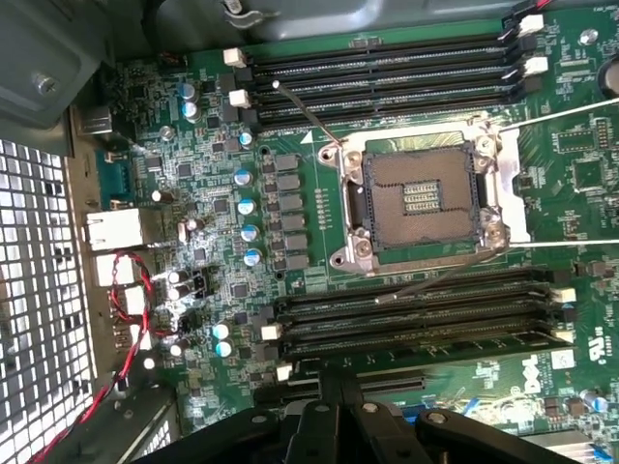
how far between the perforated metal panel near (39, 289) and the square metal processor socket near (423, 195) As the crow flies, the perforated metal panel near (39, 289) to the square metal processor socket near (423, 195) is 18 centimetres.
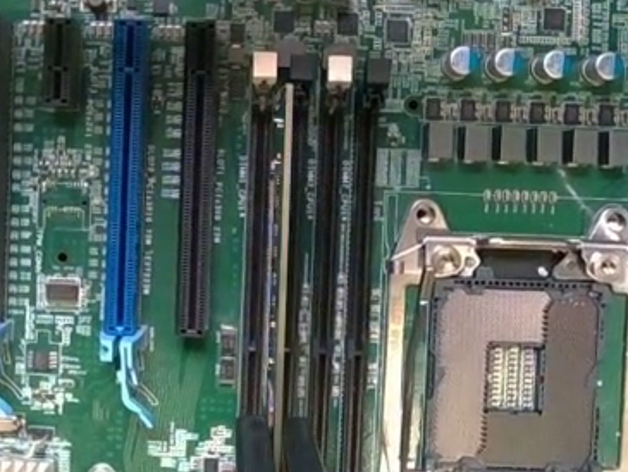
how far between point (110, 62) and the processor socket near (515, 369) As the crow flies, point (110, 62) to the processor socket near (515, 369) is 15 centimetres.
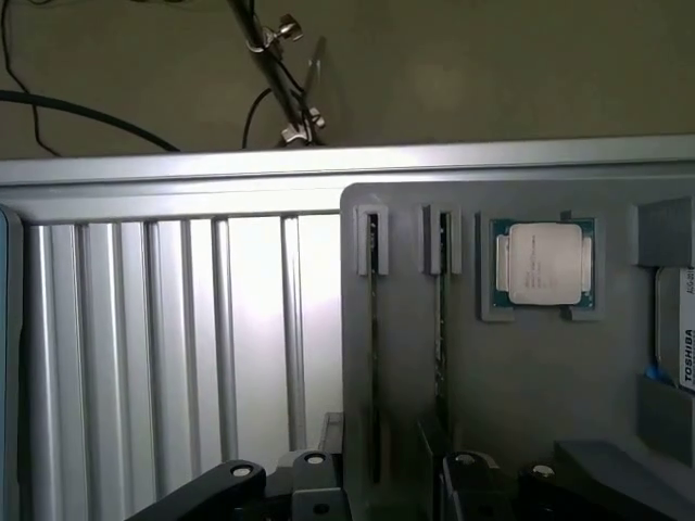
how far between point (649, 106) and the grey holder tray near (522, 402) As the crow flies, point (649, 106) to the grey holder tray near (522, 402) is 119 centimetres.
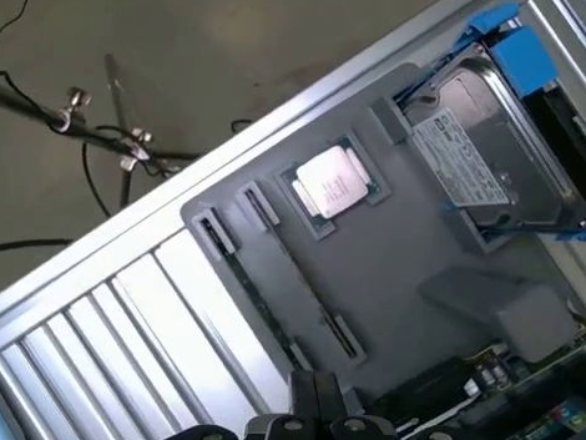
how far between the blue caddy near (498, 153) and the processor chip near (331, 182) As the crow flies, the blue caddy near (498, 153) to the processor chip near (331, 182) is 12 centimetres.
